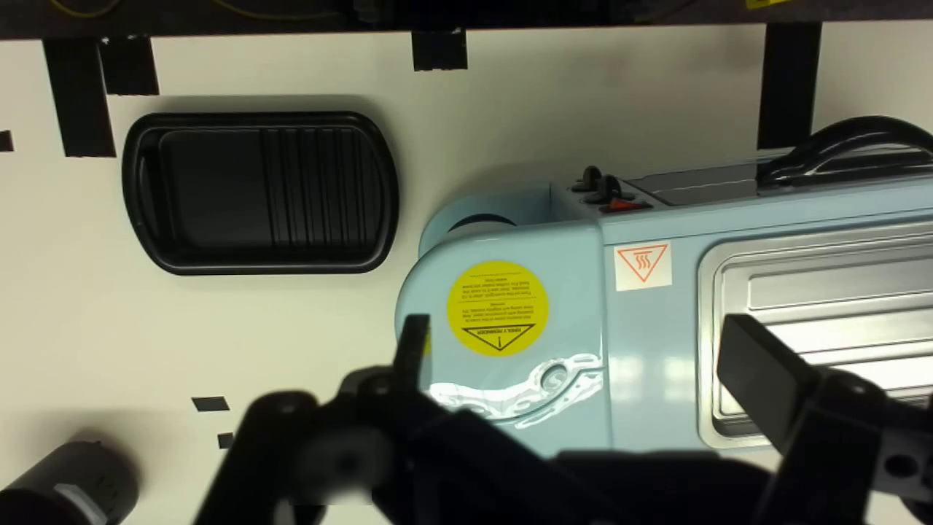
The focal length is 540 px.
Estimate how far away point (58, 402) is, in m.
0.616
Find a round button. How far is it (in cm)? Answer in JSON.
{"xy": [554, 376], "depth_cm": 35.4}
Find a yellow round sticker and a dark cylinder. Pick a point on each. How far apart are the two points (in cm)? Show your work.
Yellow round sticker: at (497, 309), depth: about 34.3 cm
Dark cylinder: at (80, 477), depth: about 56.6 cm
Offset in the image plane: about 47.1 cm
Depth offset = 56.6 - 34.3 = 22.3 cm
Total distance = sqrt(offset in the image plane^2 + depth offset^2) = sqrt(47.1^2 + 22.3^2) = 52.1 cm
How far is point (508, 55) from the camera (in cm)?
49.7
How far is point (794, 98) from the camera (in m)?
0.502
